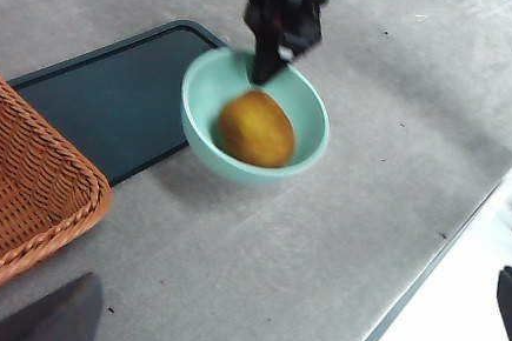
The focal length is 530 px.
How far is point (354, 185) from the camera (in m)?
0.561
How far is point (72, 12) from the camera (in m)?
0.641
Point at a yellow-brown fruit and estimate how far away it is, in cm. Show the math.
Pixel: (256, 129)
Opposite edges: (218, 128), (292, 128)
Apparent size = 292 - 218 = 74 px
True size ≈ 6.9 cm
Depth = focal length × true size / apparent size = 530 × 6.9 / 74 = 49.4 cm
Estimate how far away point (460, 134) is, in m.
0.666
